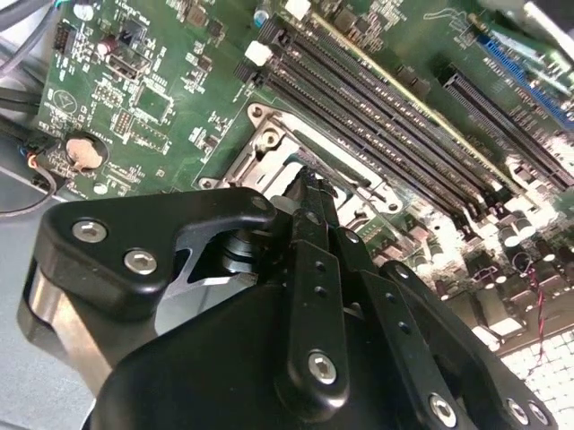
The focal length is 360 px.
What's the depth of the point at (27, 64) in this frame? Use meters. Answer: around 0.191 m
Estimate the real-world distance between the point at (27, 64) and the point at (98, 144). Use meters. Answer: around 0.057 m
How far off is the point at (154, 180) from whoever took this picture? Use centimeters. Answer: around 21.2 cm
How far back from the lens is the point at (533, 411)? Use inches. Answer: around 3.1 in
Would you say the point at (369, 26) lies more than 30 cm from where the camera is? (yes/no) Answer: no
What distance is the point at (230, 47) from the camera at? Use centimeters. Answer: around 16.0 cm
